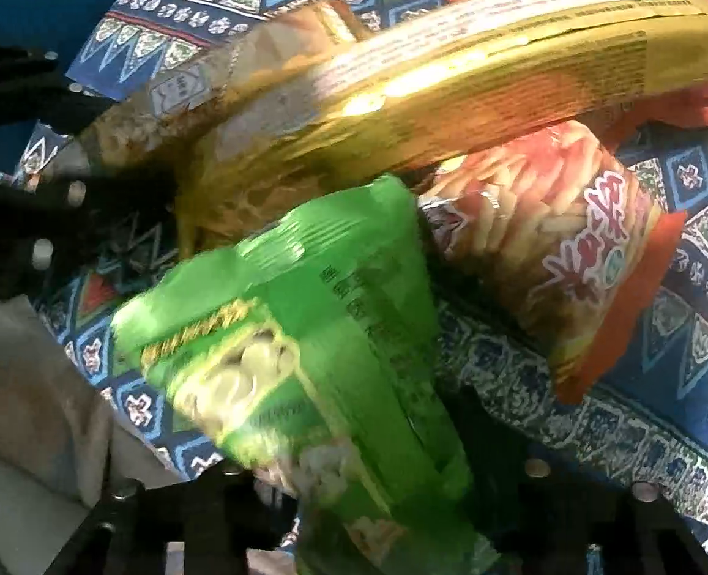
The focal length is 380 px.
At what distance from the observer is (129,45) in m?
0.15

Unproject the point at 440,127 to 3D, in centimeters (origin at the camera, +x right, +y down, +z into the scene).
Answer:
(2.3, -4.3, 9.3)

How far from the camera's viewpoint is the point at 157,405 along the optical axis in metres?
0.12

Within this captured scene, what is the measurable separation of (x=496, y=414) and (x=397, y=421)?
0.199 ft

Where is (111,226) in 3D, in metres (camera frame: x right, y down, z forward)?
(-0.102, -0.026, 0.133)

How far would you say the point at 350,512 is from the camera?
0.232 feet

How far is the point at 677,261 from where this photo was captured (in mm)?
112

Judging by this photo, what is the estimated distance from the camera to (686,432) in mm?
102

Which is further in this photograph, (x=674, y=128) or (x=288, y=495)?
(x=674, y=128)

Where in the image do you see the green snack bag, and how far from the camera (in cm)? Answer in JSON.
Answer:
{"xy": [327, 371], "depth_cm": 7.1}

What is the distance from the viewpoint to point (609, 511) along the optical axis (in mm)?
57

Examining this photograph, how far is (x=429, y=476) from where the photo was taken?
0.07 metres

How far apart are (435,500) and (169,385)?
6.4cm

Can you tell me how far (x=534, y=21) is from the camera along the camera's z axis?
6.8 cm

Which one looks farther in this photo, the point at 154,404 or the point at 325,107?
the point at 154,404

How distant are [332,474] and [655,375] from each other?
128 millimetres

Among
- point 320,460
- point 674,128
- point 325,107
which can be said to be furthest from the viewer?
point 674,128
